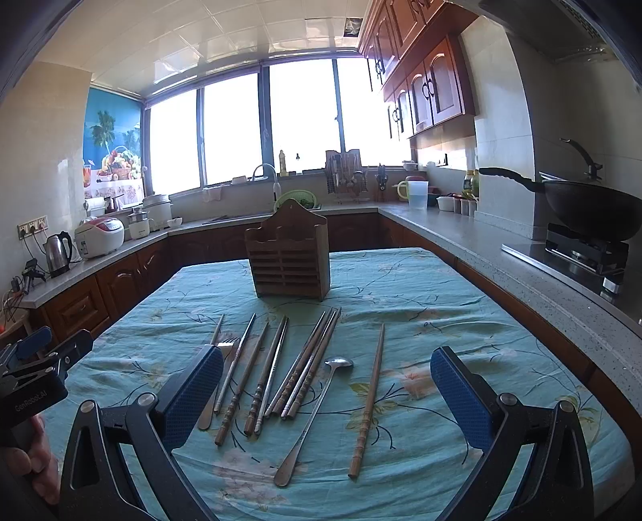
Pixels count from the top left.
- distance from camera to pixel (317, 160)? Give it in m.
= 2.216
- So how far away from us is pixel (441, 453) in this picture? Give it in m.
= 0.144
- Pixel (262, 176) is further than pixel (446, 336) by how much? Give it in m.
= 1.821
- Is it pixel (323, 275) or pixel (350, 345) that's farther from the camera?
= pixel (323, 275)
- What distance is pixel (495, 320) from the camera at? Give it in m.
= 0.300
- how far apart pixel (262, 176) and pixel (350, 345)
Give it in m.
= 2.153
